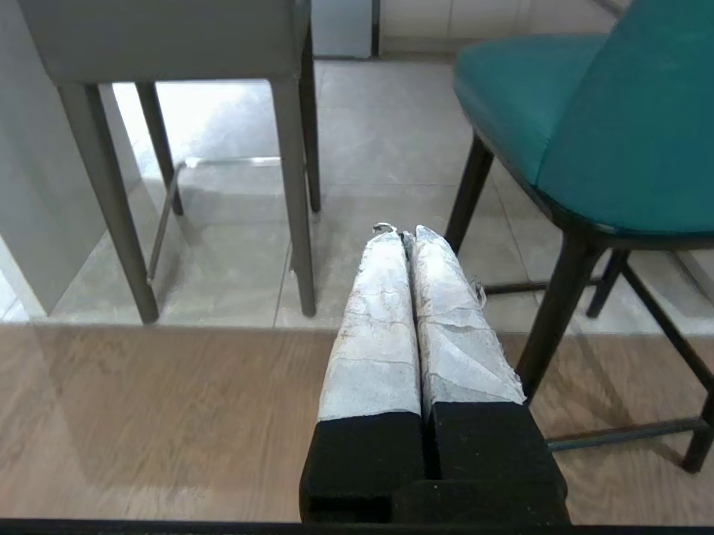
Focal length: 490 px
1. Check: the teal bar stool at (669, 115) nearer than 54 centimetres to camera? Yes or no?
Yes.
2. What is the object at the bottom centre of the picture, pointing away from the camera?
It is a gripper with two fingers wrapped in worn, whitish material.
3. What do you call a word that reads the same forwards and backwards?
A palindrome
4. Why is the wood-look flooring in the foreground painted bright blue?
The wood-look flooring isn't blue; it is a light brown colour.
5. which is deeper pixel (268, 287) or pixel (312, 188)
Pixel (312, 188).
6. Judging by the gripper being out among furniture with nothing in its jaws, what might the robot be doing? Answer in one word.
Navigating
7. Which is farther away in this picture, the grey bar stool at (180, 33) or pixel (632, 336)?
Pixel (632, 336).
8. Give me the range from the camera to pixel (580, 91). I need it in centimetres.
About 41.5 centimetres.
